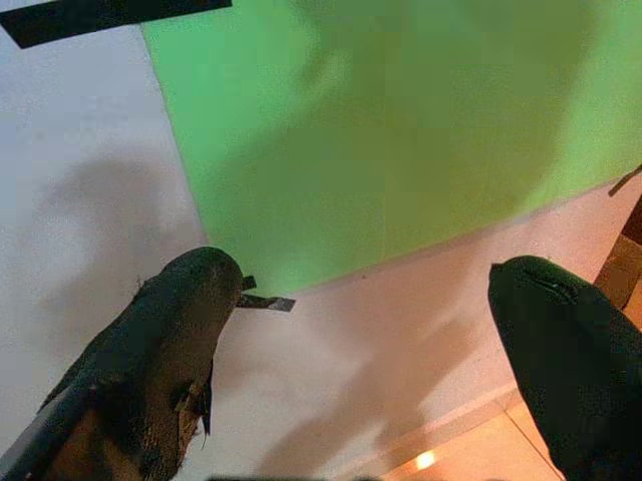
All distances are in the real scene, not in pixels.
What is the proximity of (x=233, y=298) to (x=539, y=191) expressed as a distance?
445mm

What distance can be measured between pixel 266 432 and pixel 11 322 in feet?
1.148

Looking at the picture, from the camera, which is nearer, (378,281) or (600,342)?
(600,342)

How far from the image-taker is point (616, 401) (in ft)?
0.201

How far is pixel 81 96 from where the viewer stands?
22.6 centimetres

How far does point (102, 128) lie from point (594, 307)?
10.12 inches

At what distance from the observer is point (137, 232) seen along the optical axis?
11.42 inches

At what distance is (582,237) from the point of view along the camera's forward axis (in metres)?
0.566

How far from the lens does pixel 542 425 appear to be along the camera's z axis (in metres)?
0.077

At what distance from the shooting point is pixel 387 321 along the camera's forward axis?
0.493 metres

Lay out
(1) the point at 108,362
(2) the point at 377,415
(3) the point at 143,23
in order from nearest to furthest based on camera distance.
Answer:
(1) the point at 108,362 < (3) the point at 143,23 < (2) the point at 377,415

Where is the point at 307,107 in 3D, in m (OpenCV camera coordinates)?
(-0.012, -0.091, 0.283)

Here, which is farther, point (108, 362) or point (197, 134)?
point (197, 134)

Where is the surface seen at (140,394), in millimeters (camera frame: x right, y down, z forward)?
(-27, 23, 60)

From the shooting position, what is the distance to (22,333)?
0.301m

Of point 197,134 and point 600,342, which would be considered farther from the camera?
point 197,134

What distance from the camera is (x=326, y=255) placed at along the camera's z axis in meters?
0.378

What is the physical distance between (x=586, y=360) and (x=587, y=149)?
0.460 metres

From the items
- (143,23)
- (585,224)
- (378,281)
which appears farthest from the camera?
(585,224)

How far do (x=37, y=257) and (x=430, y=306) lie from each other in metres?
0.411

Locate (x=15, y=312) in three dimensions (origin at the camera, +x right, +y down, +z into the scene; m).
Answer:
(-0.219, 0.052, 0.289)

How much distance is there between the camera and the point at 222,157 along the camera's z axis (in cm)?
28.1

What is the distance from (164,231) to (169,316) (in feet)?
0.809
